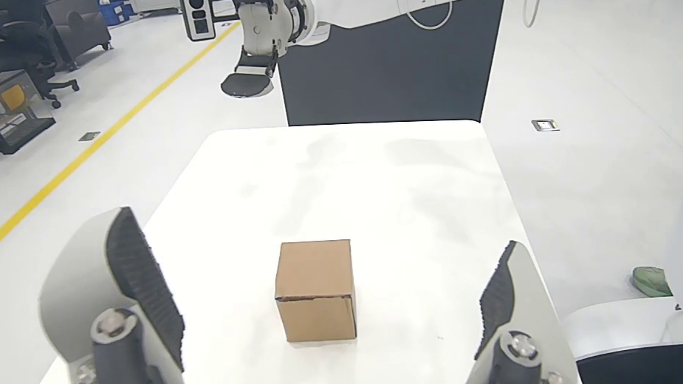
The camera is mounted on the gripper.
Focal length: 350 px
- The carton: how long? Answer in centimetres.
- Approximately 11.5cm
